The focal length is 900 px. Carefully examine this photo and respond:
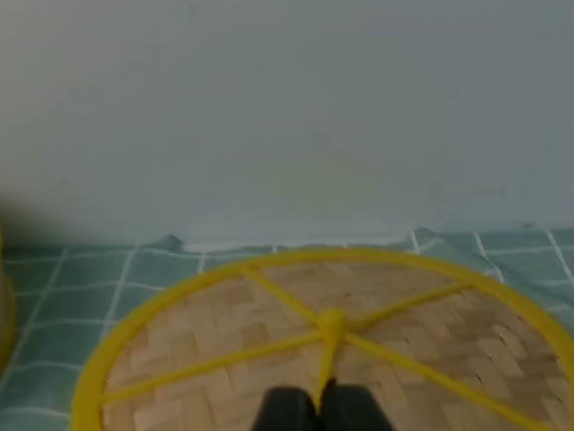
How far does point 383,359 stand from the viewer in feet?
1.465

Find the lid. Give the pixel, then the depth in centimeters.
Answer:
[429,343], 46.3 centimeters

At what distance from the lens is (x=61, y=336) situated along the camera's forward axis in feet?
1.672

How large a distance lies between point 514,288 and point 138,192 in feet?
0.812

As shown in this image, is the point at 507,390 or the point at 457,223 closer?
the point at 507,390

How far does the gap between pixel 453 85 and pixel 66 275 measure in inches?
10.71

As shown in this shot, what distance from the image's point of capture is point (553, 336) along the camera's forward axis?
0.477m

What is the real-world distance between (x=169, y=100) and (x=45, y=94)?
0.251 feet

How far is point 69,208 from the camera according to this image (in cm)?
59.8

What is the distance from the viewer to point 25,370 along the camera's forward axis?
0.480 m

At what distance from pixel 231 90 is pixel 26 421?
23.3 centimetres

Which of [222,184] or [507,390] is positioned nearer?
[507,390]

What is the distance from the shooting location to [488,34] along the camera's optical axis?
21.48 inches

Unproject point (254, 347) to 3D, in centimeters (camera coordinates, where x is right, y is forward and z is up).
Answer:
(-1.7, 45.7, -6.7)

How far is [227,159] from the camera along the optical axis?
1.915 feet

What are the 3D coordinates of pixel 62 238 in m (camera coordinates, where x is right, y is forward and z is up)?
(-0.153, 0.610, -0.016)

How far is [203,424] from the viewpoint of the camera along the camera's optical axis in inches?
16.09

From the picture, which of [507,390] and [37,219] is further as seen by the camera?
[37,219]
